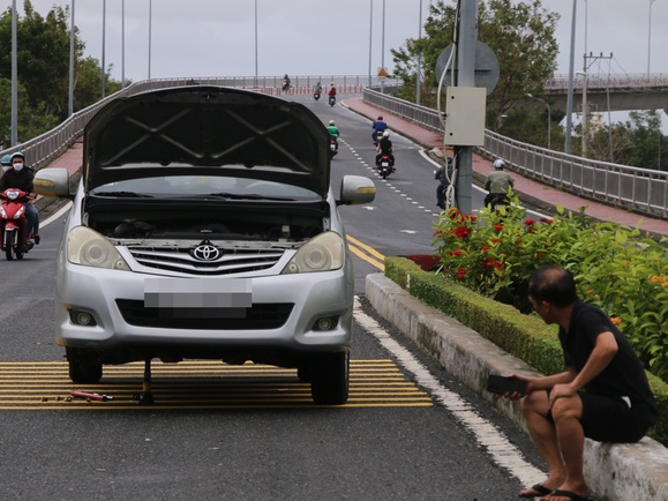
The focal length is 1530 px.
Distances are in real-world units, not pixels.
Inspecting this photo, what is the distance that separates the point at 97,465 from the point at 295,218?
2.57 m

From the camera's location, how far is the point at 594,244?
34.3ft

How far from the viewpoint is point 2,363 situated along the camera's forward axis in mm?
10718

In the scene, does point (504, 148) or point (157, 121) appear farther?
point (504, 148)

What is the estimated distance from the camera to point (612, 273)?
867 centimetres

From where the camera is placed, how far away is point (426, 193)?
149 ft

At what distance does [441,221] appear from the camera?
1440cm

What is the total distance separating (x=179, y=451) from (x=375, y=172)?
4576 centimetres

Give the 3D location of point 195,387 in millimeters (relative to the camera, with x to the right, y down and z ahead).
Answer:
(-878, 867, 9656)

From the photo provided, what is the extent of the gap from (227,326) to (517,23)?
64.5 m

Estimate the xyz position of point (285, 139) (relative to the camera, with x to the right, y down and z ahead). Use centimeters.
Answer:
(-31, -72, 985)

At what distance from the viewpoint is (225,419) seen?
8.33m

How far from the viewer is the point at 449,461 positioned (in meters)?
7.06

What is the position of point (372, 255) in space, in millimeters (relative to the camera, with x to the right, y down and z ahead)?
(590, 81, 23652)

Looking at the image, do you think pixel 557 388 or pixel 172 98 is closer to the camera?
pixel 557 388

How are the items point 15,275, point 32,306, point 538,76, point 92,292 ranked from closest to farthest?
point 92,292, point 32,306, point 15,275, point 538,76

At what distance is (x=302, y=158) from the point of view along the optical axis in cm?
988

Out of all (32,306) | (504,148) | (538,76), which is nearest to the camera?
(32,306)

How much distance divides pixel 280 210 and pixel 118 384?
1706 mm

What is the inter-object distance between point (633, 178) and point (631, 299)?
30886 mm

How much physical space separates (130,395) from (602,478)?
3832 millimetres

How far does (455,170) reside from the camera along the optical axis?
15.1 m

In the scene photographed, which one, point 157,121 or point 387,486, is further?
point 157,121
